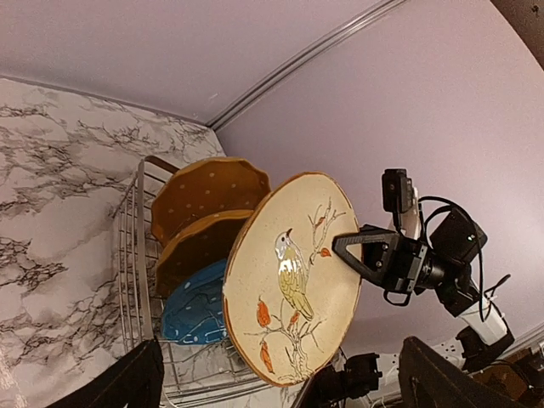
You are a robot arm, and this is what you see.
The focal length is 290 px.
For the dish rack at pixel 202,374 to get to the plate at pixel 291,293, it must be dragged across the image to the right.
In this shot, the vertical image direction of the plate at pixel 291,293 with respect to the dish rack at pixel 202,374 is up.
